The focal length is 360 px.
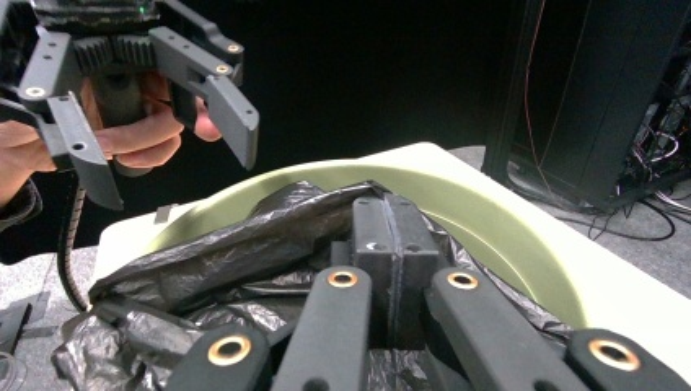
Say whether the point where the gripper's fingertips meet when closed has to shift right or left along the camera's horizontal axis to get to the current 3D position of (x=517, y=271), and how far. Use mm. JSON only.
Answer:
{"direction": "right", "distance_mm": 87}

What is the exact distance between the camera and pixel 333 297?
0.065 m

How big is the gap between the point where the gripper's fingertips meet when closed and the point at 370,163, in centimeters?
14.7

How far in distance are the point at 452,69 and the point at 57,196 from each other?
1.448 m

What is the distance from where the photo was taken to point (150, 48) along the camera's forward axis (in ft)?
0.577

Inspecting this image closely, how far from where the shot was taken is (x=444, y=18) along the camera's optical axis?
1283 millimetres

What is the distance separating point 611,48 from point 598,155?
406 mm

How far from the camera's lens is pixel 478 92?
1515 millimetres

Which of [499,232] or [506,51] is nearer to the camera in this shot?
[499,232]

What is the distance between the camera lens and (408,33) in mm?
1256

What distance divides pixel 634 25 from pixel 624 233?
0.813 metres

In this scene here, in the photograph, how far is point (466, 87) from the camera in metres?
1.480

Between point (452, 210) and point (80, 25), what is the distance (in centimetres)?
22.5

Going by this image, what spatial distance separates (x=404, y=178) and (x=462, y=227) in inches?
2.00

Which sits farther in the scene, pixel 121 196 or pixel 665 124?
pixel 665 124

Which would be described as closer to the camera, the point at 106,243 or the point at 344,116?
the point at 106,243

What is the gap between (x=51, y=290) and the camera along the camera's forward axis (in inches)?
51.29

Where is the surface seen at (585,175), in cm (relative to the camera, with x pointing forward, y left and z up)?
(148.0, -101.2, 8.5)

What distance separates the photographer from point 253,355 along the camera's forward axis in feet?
0.172

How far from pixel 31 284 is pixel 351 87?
140.9 centimetres

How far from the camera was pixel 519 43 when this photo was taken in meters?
1.377

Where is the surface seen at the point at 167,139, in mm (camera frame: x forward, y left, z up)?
(226, 114, 36)

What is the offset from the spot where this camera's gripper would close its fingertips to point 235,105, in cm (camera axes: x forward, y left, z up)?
(3.6, 5.5, 4.4)

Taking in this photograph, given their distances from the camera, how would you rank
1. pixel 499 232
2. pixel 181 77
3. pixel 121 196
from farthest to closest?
1. pixel 121 196
2. pixel 499 232
3. pixel 181 77

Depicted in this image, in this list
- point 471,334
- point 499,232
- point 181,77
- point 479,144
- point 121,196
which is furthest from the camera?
point 479,144

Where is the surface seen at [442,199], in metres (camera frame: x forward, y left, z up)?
(0.238, -0.065, -0.003)

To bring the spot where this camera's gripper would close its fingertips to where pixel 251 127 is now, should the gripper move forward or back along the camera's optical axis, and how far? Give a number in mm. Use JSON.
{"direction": "forward", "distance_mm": 32}
